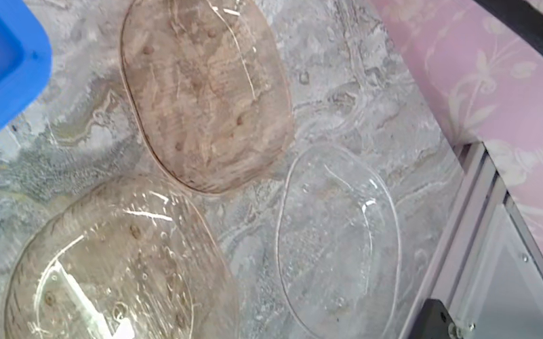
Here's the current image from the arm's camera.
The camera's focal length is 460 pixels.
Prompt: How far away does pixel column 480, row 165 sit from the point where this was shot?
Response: approximately 63.7 centimeters

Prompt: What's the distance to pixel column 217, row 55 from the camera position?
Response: approximately 35.1 centimeters

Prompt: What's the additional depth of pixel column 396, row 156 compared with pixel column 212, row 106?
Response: approximately 16.9 centimeters

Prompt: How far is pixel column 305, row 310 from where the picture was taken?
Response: approximately 38.4 centimeters

